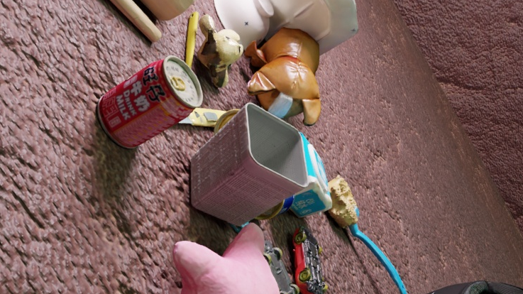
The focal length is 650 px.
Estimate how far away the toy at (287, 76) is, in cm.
102.2
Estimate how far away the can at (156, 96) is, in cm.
67.9
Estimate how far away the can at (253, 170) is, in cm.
84.9
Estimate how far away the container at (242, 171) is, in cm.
75.6
